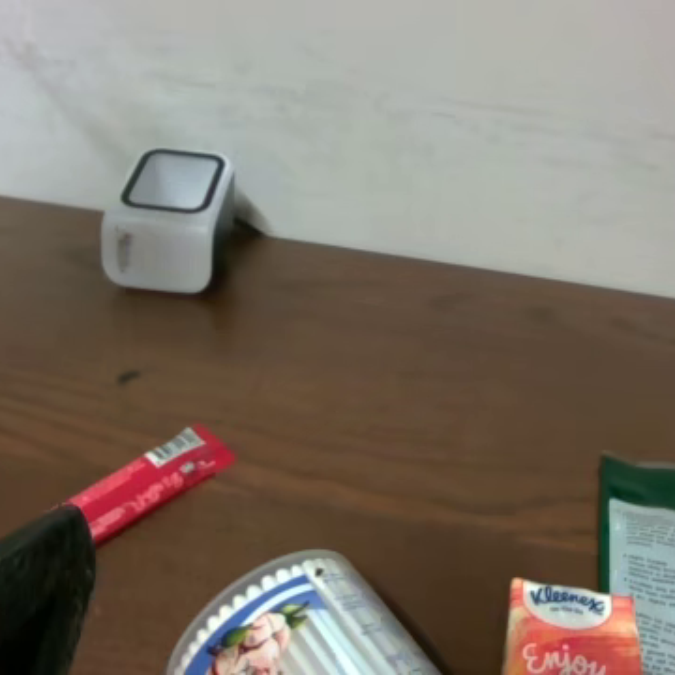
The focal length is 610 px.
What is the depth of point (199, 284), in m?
0.50
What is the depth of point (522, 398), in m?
0.43
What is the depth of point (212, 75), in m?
0.56
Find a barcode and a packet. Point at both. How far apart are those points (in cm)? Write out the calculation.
Barcode: pixel (184, 441), depth ≈ 33.9 cm
Packet: pixel (572, 627), depth ≈ 23.8 cm
Gap in the image plane ≈ 19.5 cm
Depth gap = 33.9 - 23.8 = 10.1 cm
Distance = √(gap in the image plane² + depth gap²) = √(19.5² + 10.1²) = 22.0 cm
